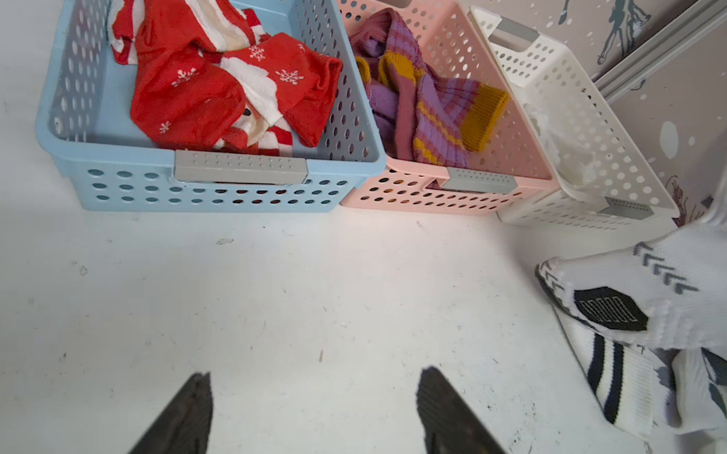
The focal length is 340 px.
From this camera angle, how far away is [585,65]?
777mm

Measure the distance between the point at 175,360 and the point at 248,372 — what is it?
47 millimetres

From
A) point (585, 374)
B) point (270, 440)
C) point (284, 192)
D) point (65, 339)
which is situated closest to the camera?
point (65, 339)

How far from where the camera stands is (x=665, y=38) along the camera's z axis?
71.0 cm

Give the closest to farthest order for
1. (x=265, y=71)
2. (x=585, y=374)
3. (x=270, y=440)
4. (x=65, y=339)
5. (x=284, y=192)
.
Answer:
(x=65, y=339)
(x=270, y=440)
(x=284, y=192)
(x=265, y=71)
(x=585, y=374)

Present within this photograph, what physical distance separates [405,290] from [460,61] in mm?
308

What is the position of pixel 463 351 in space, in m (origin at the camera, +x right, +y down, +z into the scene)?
(0.082, 0.098, 0.329)

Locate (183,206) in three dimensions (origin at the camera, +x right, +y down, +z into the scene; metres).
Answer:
(-0.133, -0.014, 0.237)

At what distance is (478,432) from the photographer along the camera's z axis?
3.14 inches

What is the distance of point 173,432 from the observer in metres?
0.071

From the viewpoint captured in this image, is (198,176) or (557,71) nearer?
(198,176)

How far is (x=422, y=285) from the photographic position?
336 millimetres

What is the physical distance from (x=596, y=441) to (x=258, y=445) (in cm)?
30.6

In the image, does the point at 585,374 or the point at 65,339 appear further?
the point at 585,374

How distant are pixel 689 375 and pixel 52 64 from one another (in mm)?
616

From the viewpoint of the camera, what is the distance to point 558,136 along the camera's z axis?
0.530 meters

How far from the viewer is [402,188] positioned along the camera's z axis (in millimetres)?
309

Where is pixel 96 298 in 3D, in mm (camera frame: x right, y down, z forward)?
(-167, 42, 199)

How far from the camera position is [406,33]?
1.342ft

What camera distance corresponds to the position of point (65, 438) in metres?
0.170

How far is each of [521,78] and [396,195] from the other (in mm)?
434

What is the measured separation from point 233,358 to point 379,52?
14.09 inches

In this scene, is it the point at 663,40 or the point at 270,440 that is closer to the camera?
the point at 270,440
